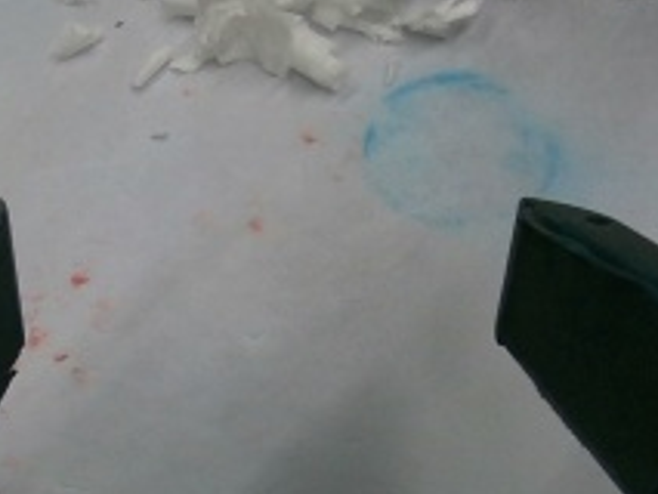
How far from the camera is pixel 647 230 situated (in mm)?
155

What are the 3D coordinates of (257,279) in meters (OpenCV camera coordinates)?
(-0.017, 0.008, 0.156)

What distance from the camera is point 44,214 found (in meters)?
0.173

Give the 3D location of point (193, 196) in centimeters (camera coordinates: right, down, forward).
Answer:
(-3.5, -1.3, 17.1)

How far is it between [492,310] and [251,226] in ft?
0.193

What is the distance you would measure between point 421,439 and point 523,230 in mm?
51

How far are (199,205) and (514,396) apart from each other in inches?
3.40

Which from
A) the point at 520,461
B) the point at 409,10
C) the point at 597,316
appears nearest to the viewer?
the point at 597,316

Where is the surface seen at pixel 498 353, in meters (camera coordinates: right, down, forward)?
(0.034, 0.022, 0.142)

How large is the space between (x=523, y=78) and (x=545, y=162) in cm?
2.8

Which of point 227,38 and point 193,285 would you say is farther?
point 227,38

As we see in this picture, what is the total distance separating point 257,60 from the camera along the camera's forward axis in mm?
196

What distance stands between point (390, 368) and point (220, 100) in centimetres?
9.3

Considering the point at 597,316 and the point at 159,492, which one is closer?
the point at 597,316

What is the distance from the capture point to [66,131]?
0.622 ft

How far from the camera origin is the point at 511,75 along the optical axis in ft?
0.604

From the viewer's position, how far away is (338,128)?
0.180 metres

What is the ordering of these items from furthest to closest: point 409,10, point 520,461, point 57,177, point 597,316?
point 409,10 → point 57,177 → point 520,461 → point 597,316

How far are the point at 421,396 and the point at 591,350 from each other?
0.052 metres

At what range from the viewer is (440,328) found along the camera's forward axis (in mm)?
146

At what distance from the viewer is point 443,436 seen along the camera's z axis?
13.3 centimetres

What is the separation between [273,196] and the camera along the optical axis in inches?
6.66

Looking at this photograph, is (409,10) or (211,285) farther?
(409,10)
